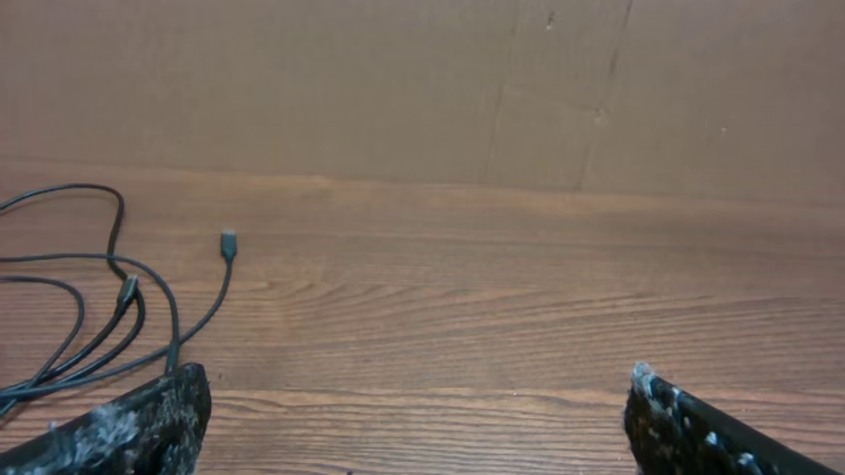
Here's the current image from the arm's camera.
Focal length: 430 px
Is the small plug @ [227, 238] positioned to the left or right of the gripper in this frame?
I'd say left.
After a 20 inches push forward along its pointing axis, is the end effector still shy of the small plug @ [227, 238]? True or false?
false
